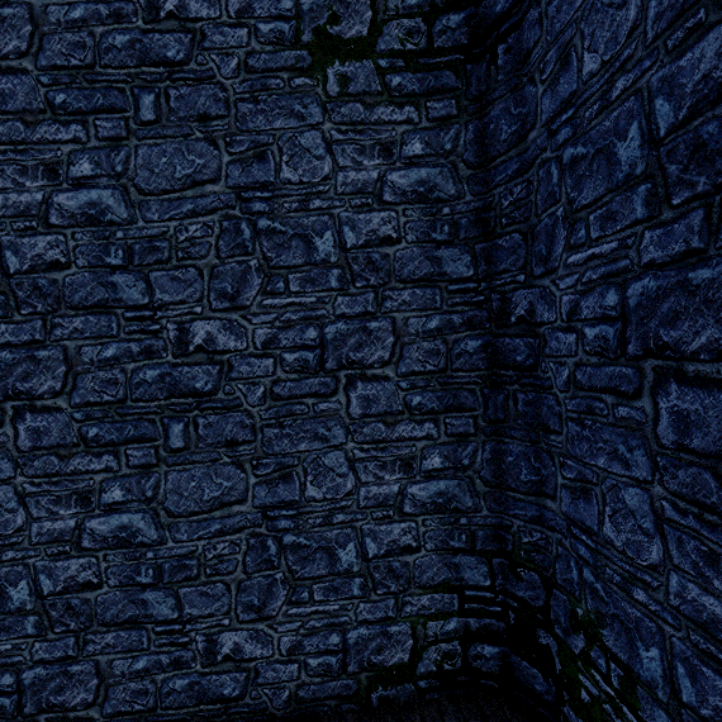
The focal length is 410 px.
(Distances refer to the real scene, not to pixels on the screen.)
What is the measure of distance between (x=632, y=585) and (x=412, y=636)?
105 inches

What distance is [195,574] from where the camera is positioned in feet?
14.3

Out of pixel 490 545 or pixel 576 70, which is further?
pixel 490 545

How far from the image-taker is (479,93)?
4.47 meters

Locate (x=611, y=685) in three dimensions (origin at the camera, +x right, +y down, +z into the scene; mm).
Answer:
(2006, 2615, 3273)

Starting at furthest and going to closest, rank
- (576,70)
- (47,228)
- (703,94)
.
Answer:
(47,228)
(576,70)
(703,94)

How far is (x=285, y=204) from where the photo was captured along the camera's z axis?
4.40 metres

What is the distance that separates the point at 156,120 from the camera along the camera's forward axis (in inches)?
167

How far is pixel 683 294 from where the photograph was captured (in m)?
2.45

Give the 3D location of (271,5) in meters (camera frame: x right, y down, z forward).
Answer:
(-0.95, -3.76, 4.35)

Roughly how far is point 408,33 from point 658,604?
570cm

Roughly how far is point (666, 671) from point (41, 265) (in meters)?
6.33

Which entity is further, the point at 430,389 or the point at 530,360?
the point at 430,389

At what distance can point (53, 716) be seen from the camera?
4206 millimetres

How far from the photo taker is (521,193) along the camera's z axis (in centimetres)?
413

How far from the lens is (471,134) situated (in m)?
4.50

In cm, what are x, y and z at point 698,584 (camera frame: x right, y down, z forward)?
(200, 133, 245)

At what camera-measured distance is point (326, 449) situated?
14.8ft

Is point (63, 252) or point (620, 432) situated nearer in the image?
point (620, 432)

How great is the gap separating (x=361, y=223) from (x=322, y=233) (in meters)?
0.45

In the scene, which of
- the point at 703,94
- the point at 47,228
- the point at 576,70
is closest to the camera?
the point at 703,94

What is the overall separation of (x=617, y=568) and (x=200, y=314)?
173 inches

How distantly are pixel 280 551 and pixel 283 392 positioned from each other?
1.79m
